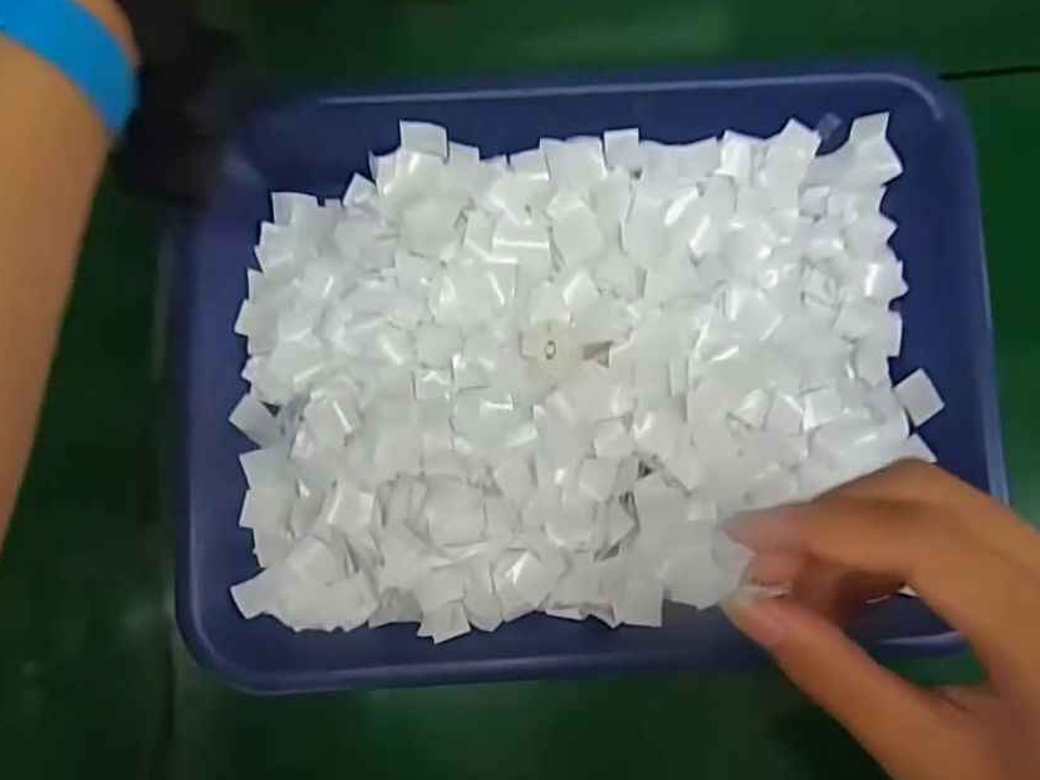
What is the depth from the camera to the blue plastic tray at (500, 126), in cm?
29.9
